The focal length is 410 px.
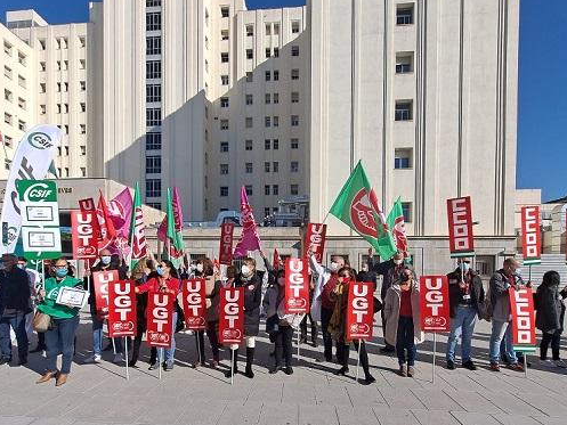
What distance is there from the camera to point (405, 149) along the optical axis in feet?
93.8

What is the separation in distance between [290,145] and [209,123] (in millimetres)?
10301

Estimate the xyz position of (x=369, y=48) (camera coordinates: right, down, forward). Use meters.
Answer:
(5.70, -11.06, 28.37)

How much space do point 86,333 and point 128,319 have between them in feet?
13.8

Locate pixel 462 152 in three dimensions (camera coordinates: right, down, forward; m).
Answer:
(11.54, -3.90, 27.59)

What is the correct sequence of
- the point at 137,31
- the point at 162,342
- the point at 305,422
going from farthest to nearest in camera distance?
the point at 137,31 > the point at 162,342 > the point at 305,422

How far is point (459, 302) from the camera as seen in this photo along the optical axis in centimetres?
758

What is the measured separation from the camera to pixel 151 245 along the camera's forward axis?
25944mm

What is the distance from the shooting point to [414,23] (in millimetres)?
28314

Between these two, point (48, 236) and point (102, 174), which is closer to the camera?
point (48, 236)

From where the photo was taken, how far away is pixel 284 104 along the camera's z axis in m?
50.5

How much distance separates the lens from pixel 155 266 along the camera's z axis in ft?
26.9

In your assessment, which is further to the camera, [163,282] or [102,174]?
[102,174]

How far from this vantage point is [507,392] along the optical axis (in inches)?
242

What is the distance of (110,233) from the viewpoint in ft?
32.5

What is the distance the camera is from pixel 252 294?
6.61 metres

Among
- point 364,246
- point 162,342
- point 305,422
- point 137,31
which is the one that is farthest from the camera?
point 137,31

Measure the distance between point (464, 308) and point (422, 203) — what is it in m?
21.2

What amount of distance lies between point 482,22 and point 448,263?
51.8ft

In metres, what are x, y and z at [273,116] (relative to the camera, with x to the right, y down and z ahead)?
(-1.35, -11.81, 50.92)

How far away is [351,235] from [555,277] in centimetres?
1888

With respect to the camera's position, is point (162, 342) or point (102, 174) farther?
point (102, 174)

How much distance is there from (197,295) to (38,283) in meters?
4.45
